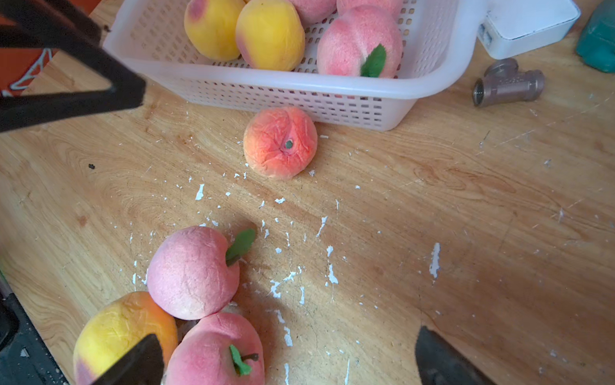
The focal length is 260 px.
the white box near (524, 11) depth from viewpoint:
27.8 cm.
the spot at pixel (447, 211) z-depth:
24.6 cm.
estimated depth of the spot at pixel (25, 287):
30.9 cm.
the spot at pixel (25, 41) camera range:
11.5 cm.
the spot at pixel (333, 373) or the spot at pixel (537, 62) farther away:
The spot at pixel (537, 62).
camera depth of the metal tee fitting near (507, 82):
25.4 cm.
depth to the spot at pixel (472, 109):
27.6 cm.
